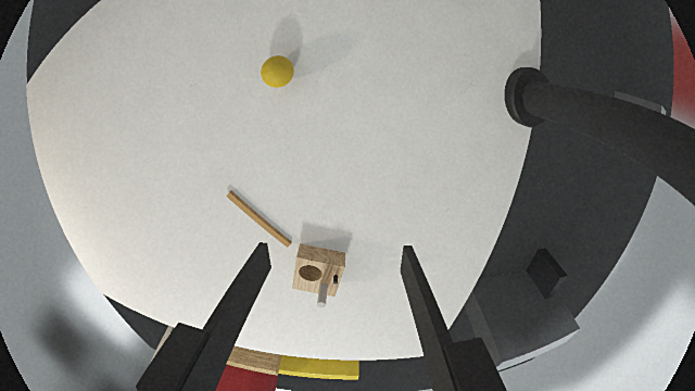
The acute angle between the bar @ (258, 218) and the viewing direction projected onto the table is 44°.
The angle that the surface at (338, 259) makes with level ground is 89°.
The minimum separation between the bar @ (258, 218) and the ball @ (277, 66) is 173 millimetres.
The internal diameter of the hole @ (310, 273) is 39 millimetres.
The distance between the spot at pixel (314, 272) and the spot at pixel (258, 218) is 134 millimetres.
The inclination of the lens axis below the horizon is 62°.
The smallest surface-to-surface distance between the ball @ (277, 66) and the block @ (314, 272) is 243 millimetres.
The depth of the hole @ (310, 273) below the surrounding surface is 29 millimetres.
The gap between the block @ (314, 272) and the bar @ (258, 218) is 14 millimetres.
